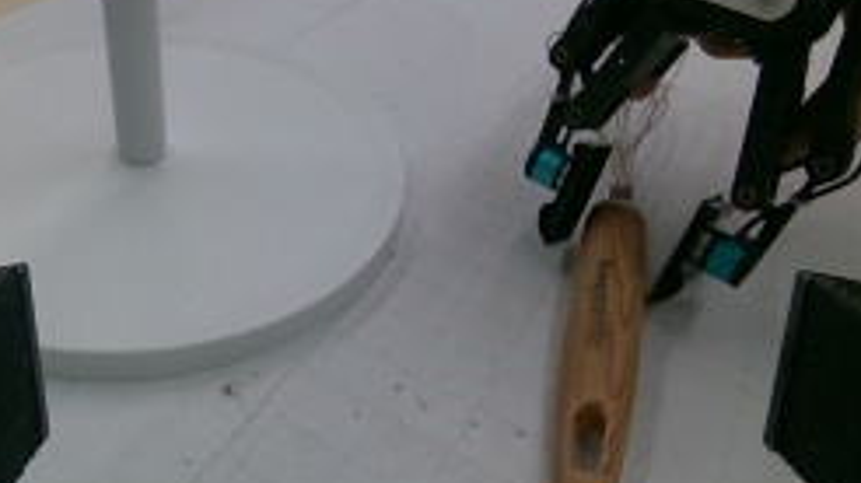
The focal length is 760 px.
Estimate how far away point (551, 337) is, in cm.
26.2
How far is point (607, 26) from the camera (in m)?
0.26
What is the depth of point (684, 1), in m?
0.23
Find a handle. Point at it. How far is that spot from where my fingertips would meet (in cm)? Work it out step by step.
Where the fingertips would meet: pixel (394, 306), depth ≈ 11.4 cm
Handle: pixel (600, 344), depth ≈ 23.4 cm
Forward = object depth − fingertip depth = 23.4 − 11.4 = 12.0 cm
Right of the fingertips ≈ 7.4 cm
Down from the fingertips ≈ 2.0 cm
Straight-line distance = √(forward² + right² + down²) = √(12.0² + 7.4² + 2.0²) = 14.2 cm
